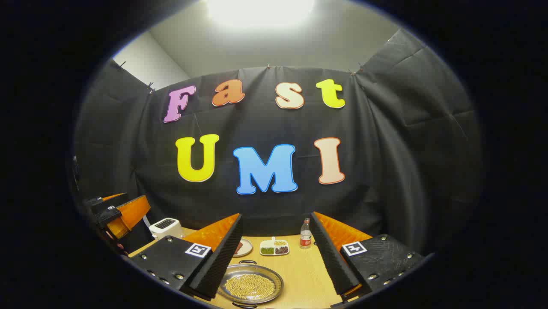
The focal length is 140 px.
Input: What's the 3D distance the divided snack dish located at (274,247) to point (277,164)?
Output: 54.5 cm
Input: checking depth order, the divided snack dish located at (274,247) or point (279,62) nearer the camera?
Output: the divided snack dish located at (274,247)
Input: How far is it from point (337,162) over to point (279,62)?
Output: 206.9 cm
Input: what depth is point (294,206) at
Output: 77.2 cm
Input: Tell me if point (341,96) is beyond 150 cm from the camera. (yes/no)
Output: no
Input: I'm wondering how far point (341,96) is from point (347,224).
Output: 105.7 cm
